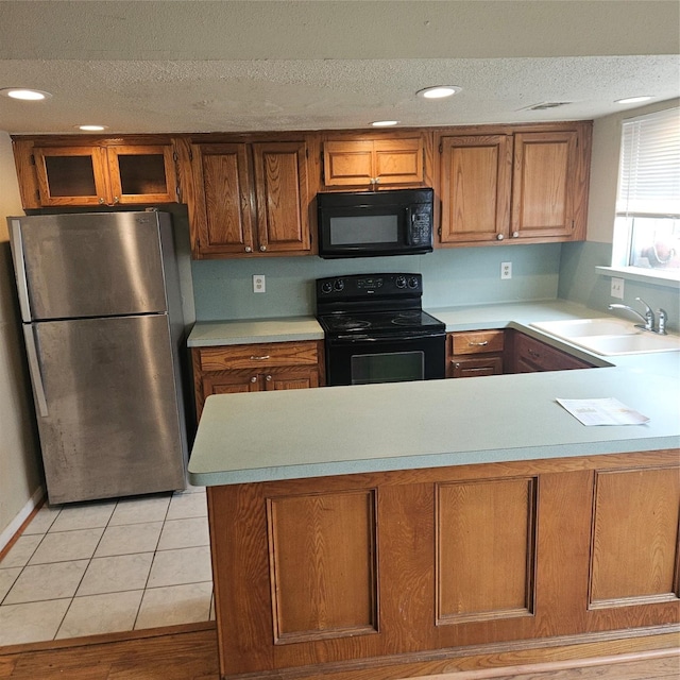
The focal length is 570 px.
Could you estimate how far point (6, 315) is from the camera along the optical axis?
2955mm

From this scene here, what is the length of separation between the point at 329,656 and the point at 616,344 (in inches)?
87.2

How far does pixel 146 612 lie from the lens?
227 centimetres

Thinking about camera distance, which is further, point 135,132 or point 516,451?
point 135,132

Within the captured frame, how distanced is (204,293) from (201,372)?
2.22ft

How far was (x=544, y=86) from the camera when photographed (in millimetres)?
2299

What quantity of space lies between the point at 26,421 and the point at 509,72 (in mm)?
2932

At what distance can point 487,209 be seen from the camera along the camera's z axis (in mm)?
3582

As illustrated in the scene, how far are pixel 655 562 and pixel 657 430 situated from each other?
1.64 feet

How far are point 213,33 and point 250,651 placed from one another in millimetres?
1908

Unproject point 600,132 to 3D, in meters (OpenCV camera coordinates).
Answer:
(1.57, -1.25, 3.43)

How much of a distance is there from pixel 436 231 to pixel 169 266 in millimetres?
1635

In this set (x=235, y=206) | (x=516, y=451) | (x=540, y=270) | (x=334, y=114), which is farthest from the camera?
(x=540, y=270)

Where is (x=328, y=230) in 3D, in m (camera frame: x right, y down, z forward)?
(-0.07, -0.66, 3.43)

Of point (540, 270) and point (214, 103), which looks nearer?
point (214, 103)

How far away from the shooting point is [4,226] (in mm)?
2984

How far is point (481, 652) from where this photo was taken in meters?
1.85

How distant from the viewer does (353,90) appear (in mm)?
2236

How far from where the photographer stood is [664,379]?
7.17ft

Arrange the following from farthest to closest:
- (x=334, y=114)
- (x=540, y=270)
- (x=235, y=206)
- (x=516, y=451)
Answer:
(x=540, y=270)
(x=235, y=206)
(x=334, y=114)
(x=516, y=451)

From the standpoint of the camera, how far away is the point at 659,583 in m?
1.89

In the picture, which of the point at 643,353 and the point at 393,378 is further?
the point at 393,378

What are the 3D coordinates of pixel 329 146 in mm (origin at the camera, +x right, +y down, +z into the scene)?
(-60, -1157, 3393)
